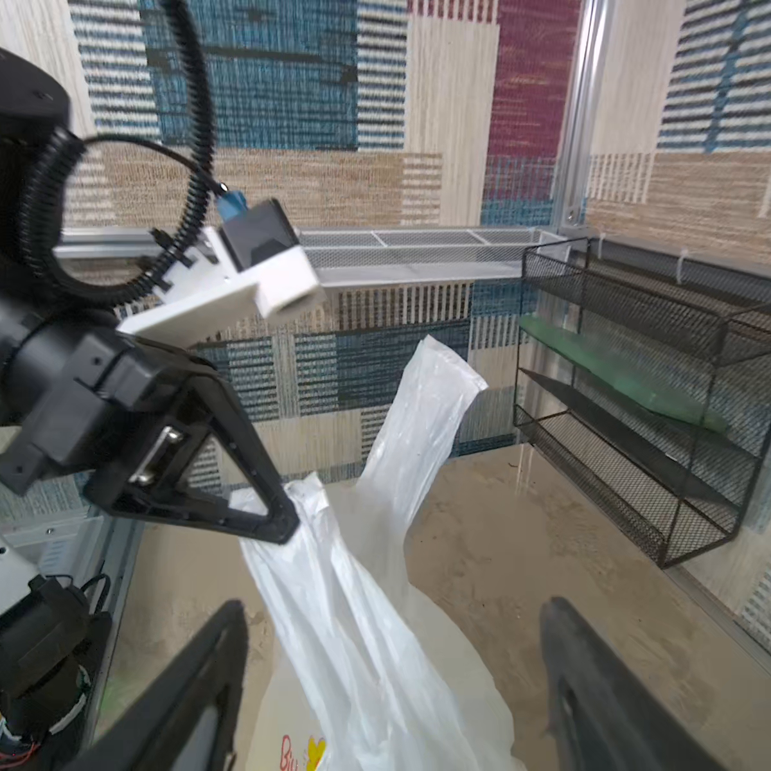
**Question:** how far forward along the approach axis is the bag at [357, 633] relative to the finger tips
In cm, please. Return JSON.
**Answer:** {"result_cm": 6.7}

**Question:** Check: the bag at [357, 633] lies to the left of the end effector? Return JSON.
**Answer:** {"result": true}

